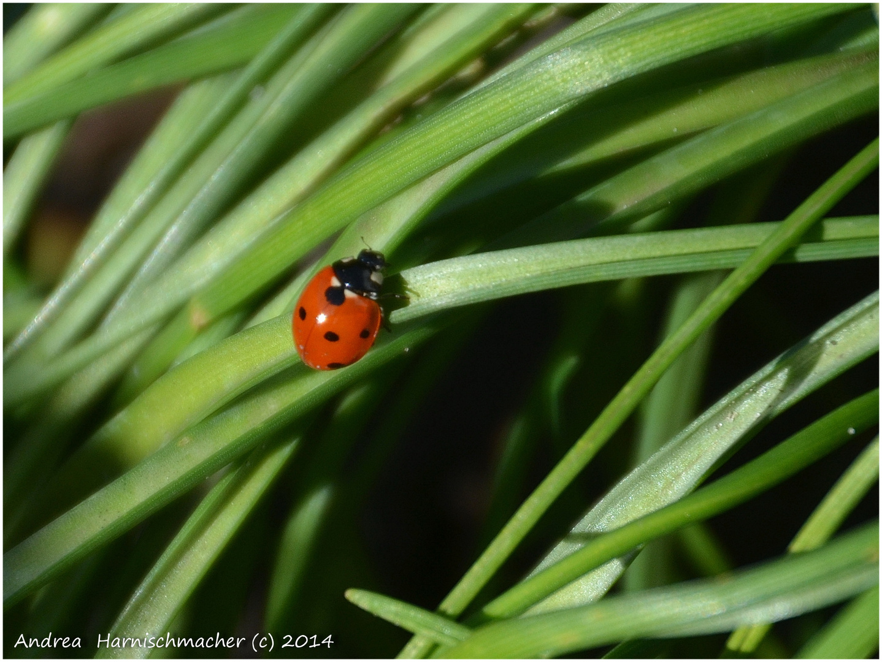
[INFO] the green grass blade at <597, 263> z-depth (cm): 5.7
